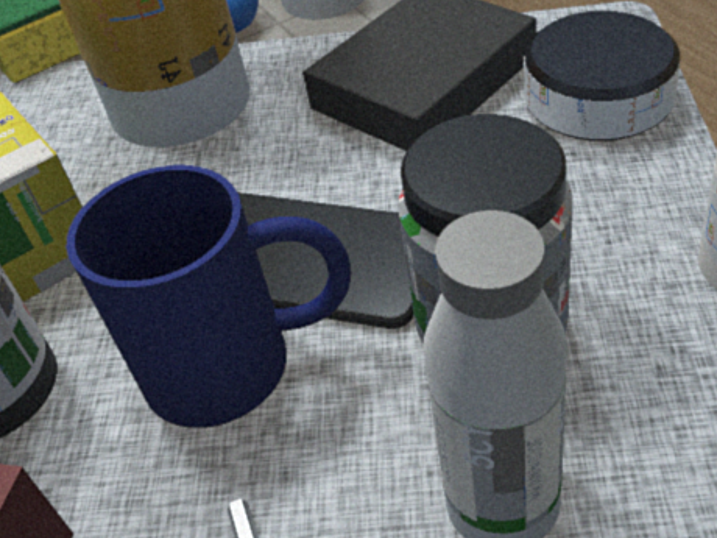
* **range to the mug at 203,311:** 34 cm.
* **camera range to the box at 420,64:** 50 cm.
* **distance camera to pixel 92,332:** 44 cm.
* **pixel 116,212 behind pixel 474,201 (depth):** 5 cm.
* **pixel 473,145 depth estimate:** 34 cm.
* **pixel 7,459 depth (from camera):** 39 cm.
